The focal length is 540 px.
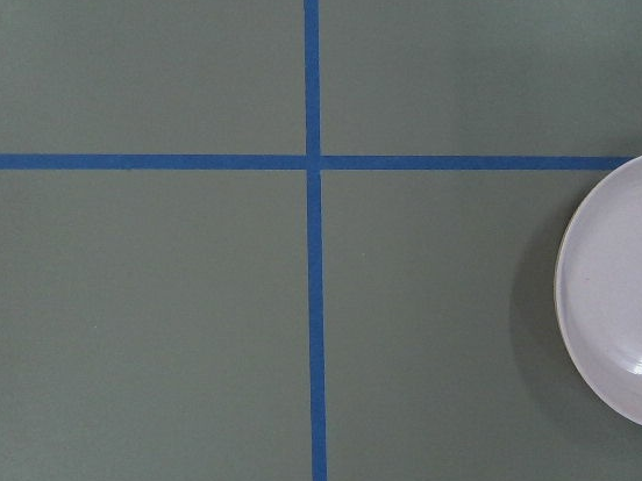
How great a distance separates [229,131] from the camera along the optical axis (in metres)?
0.367

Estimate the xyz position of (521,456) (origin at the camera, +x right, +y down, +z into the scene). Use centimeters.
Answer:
(14.4, 15.5, 39.0)

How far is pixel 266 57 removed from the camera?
0.368 metres

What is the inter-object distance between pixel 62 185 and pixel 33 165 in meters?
0.022

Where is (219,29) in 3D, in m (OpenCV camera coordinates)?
(-0.069, -0.144, 0.365)

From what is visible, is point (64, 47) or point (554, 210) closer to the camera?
point (64, 47)

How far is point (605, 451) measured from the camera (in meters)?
0.396

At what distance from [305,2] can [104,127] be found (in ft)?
0.527

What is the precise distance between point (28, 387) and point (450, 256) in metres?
0.297

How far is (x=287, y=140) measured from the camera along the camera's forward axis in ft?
1.216

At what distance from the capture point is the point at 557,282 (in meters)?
0.358

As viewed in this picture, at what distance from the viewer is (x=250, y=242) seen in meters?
0.369

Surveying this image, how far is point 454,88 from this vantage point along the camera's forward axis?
0.381 m

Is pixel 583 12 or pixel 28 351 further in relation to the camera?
pixel 583 12

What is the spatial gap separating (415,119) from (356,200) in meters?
0.072

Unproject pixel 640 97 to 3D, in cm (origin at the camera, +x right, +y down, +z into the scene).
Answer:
(23.7, -10.7, 39.5)

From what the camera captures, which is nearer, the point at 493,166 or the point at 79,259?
the point at 79,259

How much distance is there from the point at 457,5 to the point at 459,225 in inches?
6.22

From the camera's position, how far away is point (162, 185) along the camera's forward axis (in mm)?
363

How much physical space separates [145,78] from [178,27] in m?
0.041

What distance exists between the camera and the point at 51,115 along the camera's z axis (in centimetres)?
35.6
